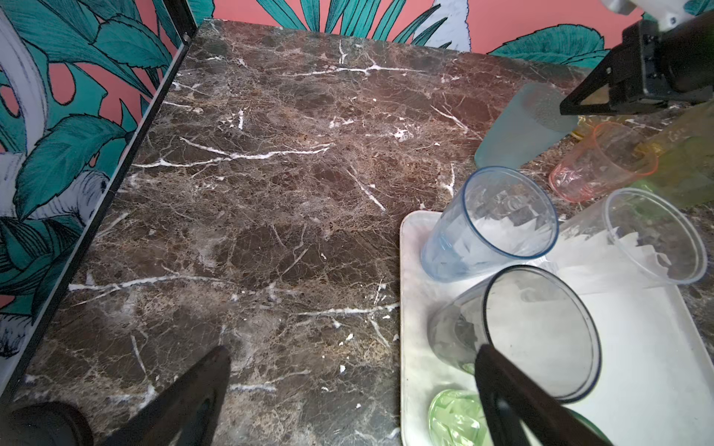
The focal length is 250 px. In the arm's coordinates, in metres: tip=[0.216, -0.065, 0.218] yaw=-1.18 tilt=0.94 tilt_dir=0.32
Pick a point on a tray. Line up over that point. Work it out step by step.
Tray: at (648, 403)
Where the gripper would land: (327, 356)
Offset right in the image ≈ 0.366 m
Offset up in the image ≈ -0.048 m
Image right, in the arm's axes = (cos(yaw), sin(yaw)) = (cos(-1.18), sin(-1.18)) = (0.381, -0.925)
Image up, in the arm's axes = (-sin(yaw), cos(yaw)) = (0.925, 0.381)
Move = offset right · image right + offset up · image up = 0.366 · (0.381, -0.925) + (-0.048) · (0.925, 0.381) = (0.095, -0.357) m
Target = tip + move = (0.216, -0.065) + (0.095, -0.357) = (0.311, -0.422) m
Distance to move = √(0.095² + (-0.357)²) = 0.369 m
Already lined up (within 0.02 m)? 0.369 ≥ 0.02, so no
